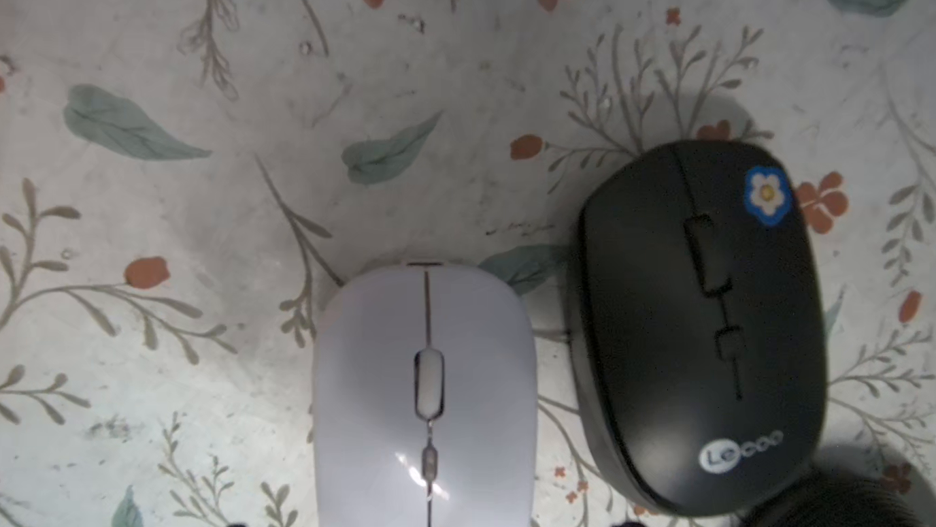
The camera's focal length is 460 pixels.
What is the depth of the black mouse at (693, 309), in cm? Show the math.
Real span: about 8.9 cm
Endpoints: (675, 143), (716, 514)
Apparent span = sqrt((716 - 675)^2 + (514 - 143)^2) = 373 px
Distance = focal length * real span / apparent span = 460 * 8.9 / 373 = 11.0 cm
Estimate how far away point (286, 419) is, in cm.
13.3
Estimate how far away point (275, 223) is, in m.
0.117
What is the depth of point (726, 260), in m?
0.106
